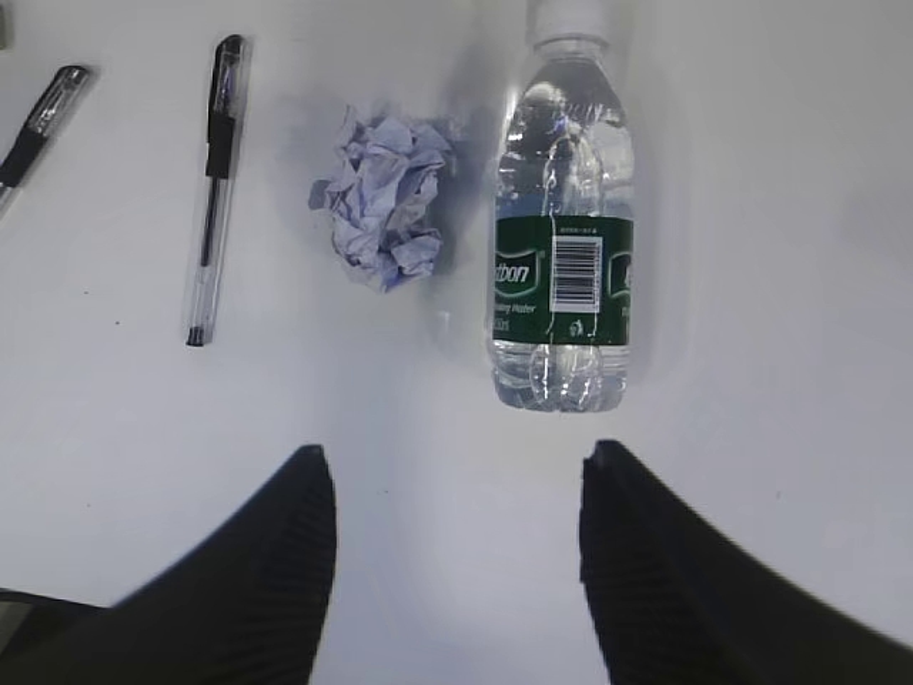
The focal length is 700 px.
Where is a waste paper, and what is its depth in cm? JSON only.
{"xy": [383, 197], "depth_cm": 28.8}
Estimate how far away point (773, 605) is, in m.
0.072
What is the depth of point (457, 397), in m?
0.351
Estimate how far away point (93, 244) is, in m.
0.353
